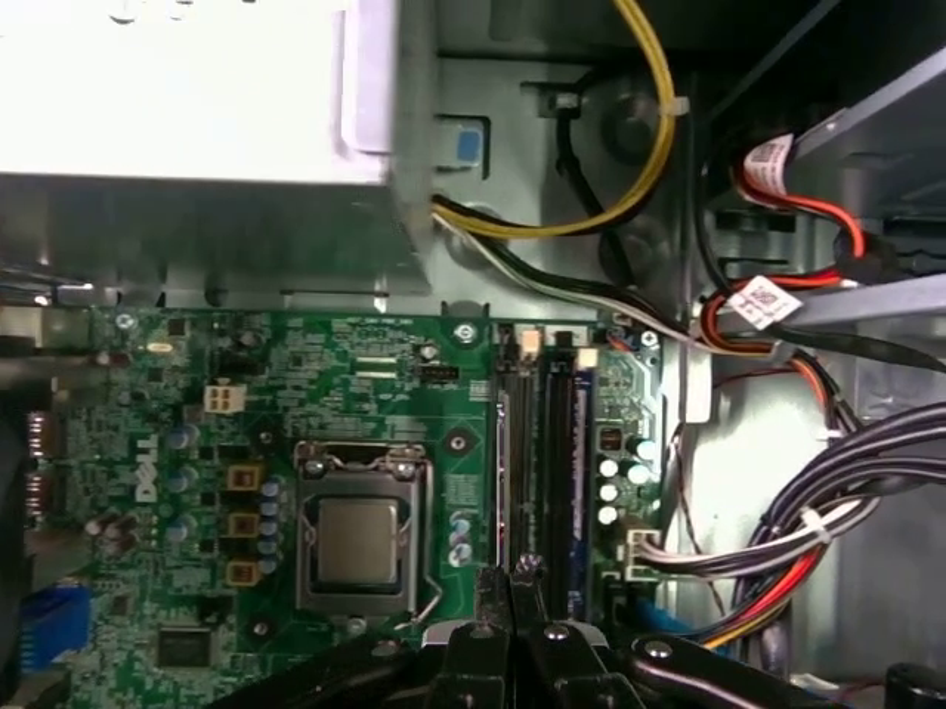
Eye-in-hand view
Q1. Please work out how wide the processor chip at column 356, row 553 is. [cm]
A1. 3.0

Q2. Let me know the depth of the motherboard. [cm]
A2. 22.7

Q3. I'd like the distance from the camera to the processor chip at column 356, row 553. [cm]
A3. 22.3

